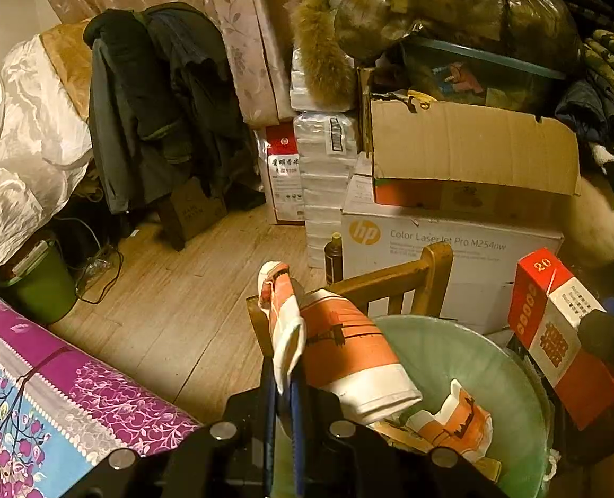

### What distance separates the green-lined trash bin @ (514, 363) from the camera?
239 mm

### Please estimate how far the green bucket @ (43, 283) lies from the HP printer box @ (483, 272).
1449 mm

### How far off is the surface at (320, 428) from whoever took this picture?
77 mm

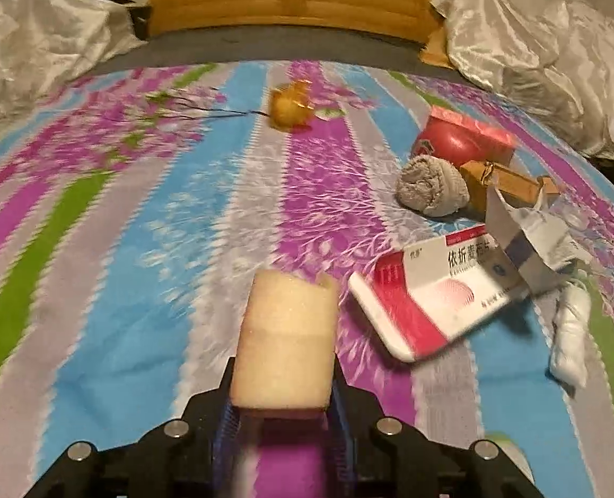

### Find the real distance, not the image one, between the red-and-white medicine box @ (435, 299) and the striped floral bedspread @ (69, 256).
244 mm

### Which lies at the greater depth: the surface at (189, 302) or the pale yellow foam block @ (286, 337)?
The surface at (189, 302)

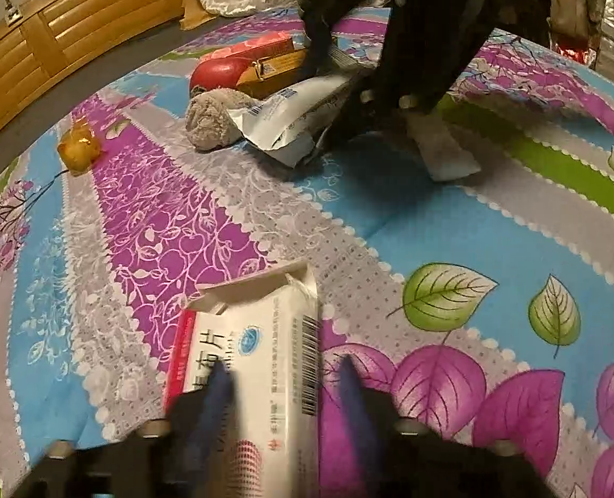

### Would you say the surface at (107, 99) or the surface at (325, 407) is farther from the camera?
The surface at (107, 99)

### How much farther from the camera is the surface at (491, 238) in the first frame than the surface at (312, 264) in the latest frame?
431 mm

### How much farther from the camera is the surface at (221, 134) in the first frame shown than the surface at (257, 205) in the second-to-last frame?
848 mm

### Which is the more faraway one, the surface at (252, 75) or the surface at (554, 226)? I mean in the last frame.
The surface at (252, 75)

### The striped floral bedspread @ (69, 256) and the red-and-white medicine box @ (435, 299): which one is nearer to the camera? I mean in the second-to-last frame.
The red-and-white medicine box

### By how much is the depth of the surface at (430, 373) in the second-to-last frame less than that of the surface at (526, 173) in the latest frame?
24 mm

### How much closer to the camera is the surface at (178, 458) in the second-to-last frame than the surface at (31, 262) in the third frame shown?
156 mm

